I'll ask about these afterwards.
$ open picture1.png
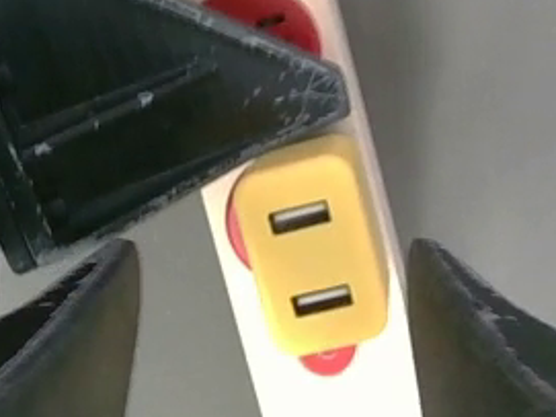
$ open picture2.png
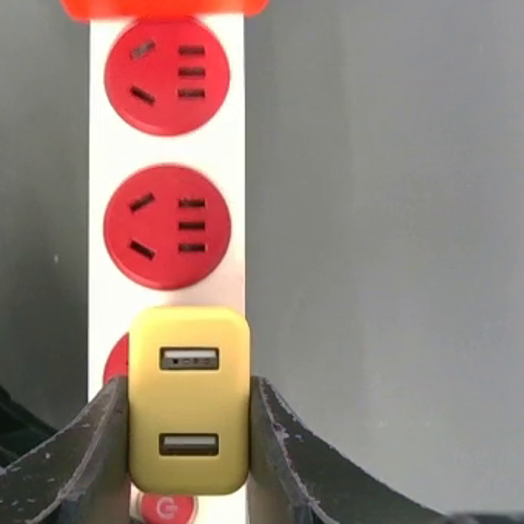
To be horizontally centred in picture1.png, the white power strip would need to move left.
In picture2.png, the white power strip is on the left.
